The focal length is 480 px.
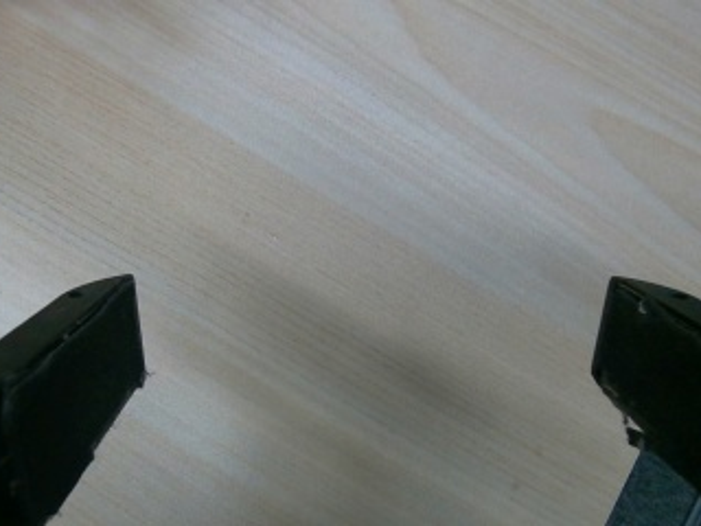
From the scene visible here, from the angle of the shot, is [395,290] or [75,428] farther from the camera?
[395,290]

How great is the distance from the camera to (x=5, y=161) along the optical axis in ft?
0.431

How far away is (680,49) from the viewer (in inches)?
6.08

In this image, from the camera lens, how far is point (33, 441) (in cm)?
5.8

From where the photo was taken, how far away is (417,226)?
0.141 metres

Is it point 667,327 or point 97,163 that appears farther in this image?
point 97,163

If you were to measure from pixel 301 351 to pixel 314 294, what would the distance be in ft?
0.054

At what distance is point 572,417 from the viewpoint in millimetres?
139

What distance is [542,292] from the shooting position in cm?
14.2

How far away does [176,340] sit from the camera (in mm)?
131

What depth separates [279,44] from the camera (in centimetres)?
14.2

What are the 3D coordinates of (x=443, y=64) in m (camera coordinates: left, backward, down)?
(-0.028, -0.147, -0.061)

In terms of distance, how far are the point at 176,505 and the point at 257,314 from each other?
56 mm

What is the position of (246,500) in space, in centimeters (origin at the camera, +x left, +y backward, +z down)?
(2.9, -12.8, 6.5)

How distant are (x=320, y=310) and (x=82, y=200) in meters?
0.075

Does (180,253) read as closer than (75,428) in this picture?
No

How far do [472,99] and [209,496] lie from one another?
137 mm

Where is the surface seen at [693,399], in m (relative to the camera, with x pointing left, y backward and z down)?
(-0.049, -0.071, 0.020)

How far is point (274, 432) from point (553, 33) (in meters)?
0.147

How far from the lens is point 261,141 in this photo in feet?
0.456

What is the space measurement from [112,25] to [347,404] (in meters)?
0.131
